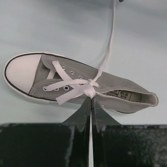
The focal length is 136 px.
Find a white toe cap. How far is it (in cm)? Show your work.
Pixel: (20, 71)
Endpoints: (16, 87), (25, 55)
Span in the image = √((25 − 16)² + (87 − 55)²) = 33 px
Real span ≈ 5.6 cm
Distance from the camera = focal length × real span / span in the image = 136 × 5.6 / 33 = 23.1 cm
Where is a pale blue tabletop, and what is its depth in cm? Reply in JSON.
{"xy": [50, 28], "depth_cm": 28.1}
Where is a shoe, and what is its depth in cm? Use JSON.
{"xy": [119, 84], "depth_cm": 23.2}
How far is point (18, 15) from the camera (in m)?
0.276
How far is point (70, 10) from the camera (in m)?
0.292
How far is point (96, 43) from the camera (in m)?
0.290
